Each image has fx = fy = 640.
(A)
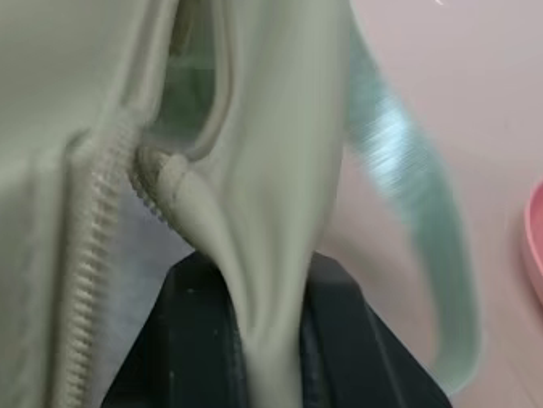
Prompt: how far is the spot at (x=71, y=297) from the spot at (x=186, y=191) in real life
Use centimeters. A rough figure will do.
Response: 2 cm

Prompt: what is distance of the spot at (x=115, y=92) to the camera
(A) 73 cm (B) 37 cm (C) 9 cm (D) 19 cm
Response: C

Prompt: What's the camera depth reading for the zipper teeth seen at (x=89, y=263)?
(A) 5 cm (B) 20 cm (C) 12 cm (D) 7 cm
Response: D

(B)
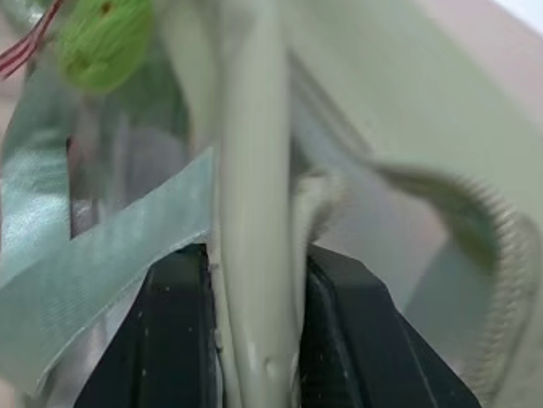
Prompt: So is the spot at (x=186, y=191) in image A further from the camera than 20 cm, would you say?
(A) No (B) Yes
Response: A

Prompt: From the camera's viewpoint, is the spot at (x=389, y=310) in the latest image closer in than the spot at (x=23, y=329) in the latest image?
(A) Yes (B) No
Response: A

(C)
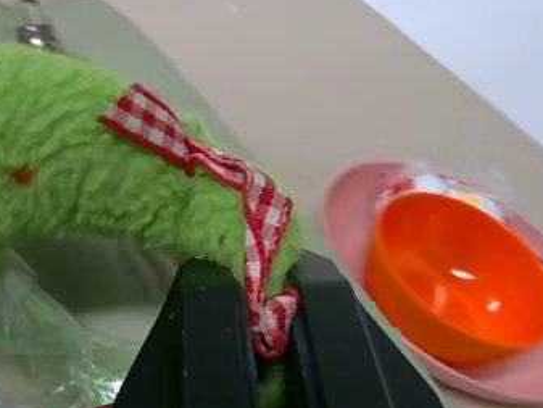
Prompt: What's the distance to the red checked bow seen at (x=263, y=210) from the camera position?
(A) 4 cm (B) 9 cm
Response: B

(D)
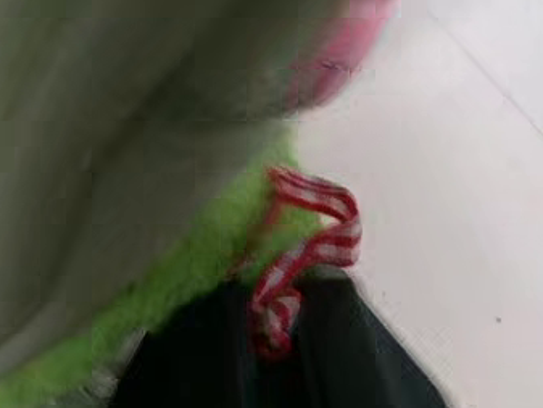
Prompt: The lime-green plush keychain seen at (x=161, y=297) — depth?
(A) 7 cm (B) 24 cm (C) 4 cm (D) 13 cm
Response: A

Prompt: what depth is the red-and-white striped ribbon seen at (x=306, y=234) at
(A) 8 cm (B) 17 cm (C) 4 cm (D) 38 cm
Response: A

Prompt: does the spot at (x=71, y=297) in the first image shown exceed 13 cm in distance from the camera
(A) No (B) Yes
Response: A

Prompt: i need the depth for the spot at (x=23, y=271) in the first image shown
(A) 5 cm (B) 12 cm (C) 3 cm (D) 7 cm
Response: D

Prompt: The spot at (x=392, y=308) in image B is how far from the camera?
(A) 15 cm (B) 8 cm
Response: B

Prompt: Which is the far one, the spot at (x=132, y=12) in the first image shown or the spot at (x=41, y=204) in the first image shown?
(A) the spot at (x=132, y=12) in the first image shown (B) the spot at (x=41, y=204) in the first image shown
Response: A

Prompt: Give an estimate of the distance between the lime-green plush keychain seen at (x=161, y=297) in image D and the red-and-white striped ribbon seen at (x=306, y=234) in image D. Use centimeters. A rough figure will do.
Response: 2 cm

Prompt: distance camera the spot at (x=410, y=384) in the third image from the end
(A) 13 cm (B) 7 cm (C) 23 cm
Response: B

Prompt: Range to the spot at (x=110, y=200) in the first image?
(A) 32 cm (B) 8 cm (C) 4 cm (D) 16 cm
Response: B

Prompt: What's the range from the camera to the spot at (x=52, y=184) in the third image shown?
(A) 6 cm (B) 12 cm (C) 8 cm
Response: C

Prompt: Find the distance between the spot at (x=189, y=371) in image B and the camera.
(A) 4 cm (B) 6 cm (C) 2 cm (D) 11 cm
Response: B

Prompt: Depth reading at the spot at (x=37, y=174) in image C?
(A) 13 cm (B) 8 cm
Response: B

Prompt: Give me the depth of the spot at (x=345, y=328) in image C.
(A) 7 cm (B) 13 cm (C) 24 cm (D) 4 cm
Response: A

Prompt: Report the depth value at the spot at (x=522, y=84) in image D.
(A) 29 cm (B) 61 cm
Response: A

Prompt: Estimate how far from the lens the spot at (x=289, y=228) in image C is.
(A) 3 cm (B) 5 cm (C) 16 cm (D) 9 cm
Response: D

